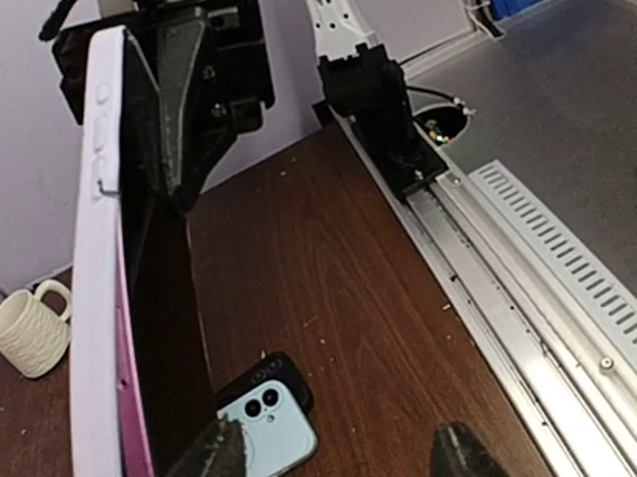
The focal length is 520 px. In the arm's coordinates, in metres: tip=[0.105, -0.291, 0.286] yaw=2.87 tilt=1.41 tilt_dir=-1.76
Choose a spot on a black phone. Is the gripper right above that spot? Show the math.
Black phone: at (276, 366)
Spot straight below the gripper: below the picture
Gap right in the picture ≈ -0.180 m
Gap up in the picture ≈ 0.227 m
Picture right, in the arm's axes = (cos(yaw), sin(yaw)) = (cos(2.87), sin(2.87)) = (-0.963, 0.268)
Picture up, in the arm's axes = (-sin(yaw), cos(yaw)) = (-0.268, -0.963)
Move = gap right × picture right + gap up × picture up = -0.180 × (-0.963, 0.268) + 0.227 × (-0.268, -0.963) = (0.113, -0.267) m
New position = tip + move = (0.105, -0.291) + (0.113, -0.267) = (0.218, -0.558) m
Distance to move = √(0.113² + (-0.267)²) = 0.290 m
Lined up (within 0.02 m)? 0.290 ≥ 0.02, so no
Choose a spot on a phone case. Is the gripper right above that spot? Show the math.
Phone case: at (279, 439)
Spot straight below the gripper: below the picture
Gap right in the picture ≈ -0.169 m
Gap up in the picture ≈ 0.148 m
Picture right, in the arm's axes = (cos(yaw), sin(yaw)) = (cos(2.87), sin(2.87)) = (-0.963, 0.268)
Picture up, in the arm's axes = (-sin(yaw), cos(yaw)) = (-0.268, -0.963)
Move = gap right × picture right + gap up × picture up = -0.169 × (-0.963, 0.268) + 0.148 × (-0.268, -0.963) = (0.123, -0.188) m
New position = tip + move = (0.105, -0.291) + (0.123, -0.188) = (0.228, -0.479) m
Distance to move = √(0.123² + (-0.188)²) = 0.225 m
Lined up (within 0.02 m)? 0.225 ≥ 0.02, so no
